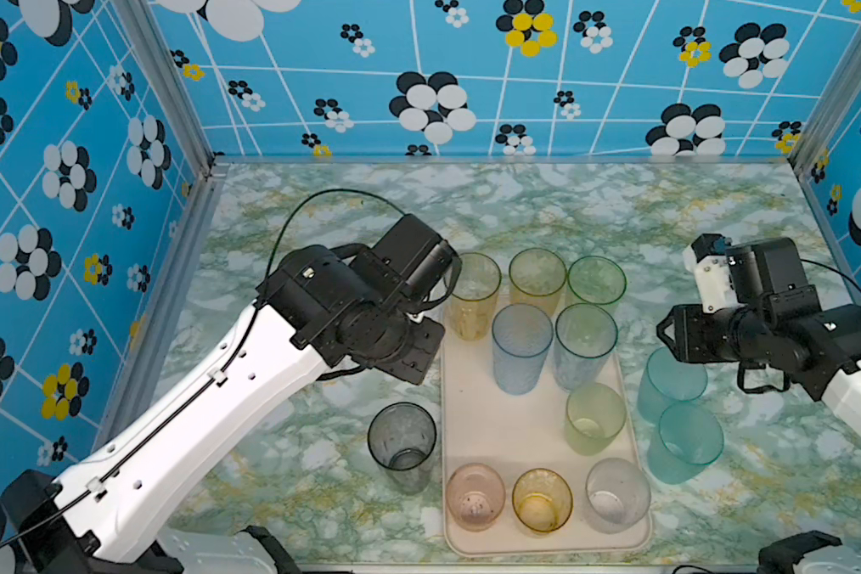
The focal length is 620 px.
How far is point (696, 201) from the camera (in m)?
1.165
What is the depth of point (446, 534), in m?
0.795
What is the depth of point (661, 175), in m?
1.210
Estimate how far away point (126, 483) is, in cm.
40.1
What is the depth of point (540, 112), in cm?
119.6
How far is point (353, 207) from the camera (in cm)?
115.3
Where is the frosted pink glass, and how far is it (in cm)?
(475, 493), 82.8 cm
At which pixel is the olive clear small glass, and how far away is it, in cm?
(543, 502), 82.5 cm
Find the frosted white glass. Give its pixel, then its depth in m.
(616, 498), 0.825 m
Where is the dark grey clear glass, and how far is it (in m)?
(404, 450), 0.867 m
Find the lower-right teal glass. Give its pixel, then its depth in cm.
(693, 441), 81.5 cm
